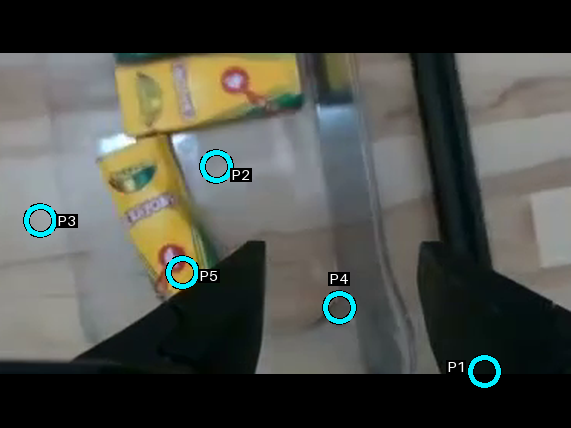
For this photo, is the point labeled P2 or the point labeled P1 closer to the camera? point labeled P1
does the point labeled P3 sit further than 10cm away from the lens Yes
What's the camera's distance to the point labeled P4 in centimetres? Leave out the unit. 29
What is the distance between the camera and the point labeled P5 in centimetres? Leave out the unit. 27
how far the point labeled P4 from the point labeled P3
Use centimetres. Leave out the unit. 18
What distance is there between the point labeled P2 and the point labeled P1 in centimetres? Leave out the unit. 23
